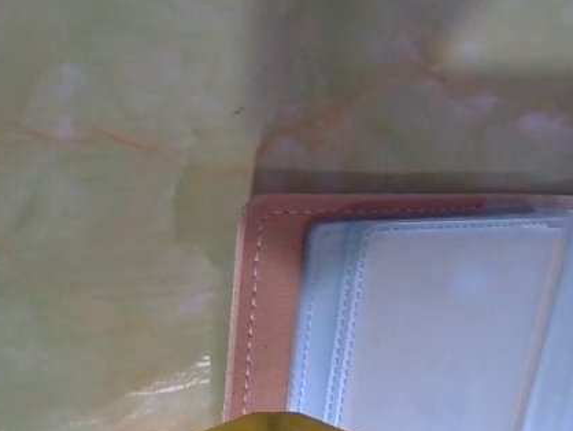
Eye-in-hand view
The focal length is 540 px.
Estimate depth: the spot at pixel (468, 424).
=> 0.133 m
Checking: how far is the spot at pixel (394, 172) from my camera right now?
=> 0.115 m
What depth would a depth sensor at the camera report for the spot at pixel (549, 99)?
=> 0.130 m
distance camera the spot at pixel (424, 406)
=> 0.124 m
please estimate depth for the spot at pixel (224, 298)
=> 0.105 m
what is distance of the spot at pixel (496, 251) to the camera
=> 0.123 m
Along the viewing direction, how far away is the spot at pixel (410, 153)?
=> 0.116 m
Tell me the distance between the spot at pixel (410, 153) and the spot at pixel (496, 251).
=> 0.031 m
